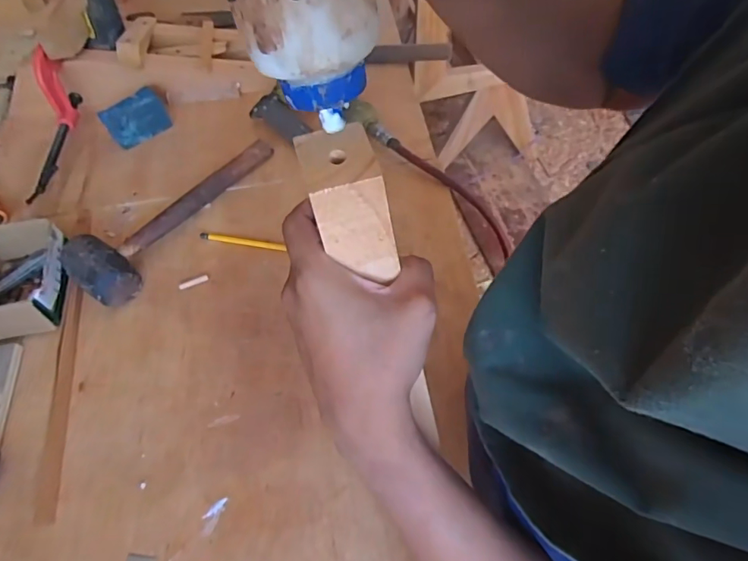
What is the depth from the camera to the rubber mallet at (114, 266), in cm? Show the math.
Opposite edges: (61, 263), (273, 152)
Physical size parallel to the image plane: about 33.4 cm
Apparent size = sqrt((273 - 61)^2 + (263 - 152)^2) = 239 px
Focal length: about 490 px
Depth = focal length * physical size / apparent size = 490 * 33.4 / 239 = 68.5 cm
